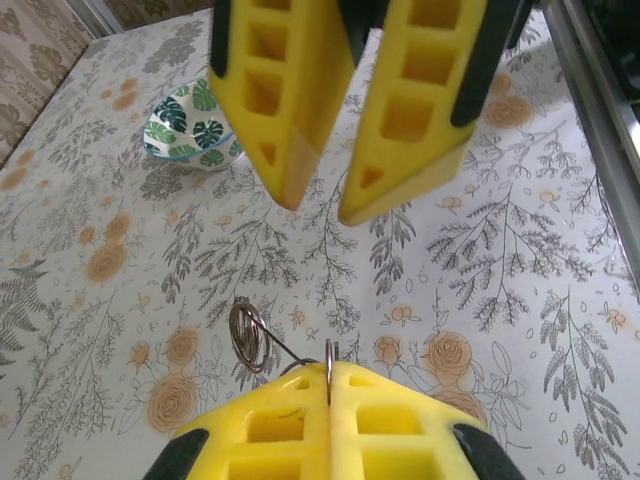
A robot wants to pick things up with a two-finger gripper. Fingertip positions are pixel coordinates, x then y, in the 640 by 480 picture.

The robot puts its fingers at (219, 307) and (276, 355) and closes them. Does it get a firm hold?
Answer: Yes

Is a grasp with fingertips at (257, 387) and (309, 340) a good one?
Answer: No

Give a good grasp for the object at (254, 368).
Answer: [[224, 352], [267, 306]]

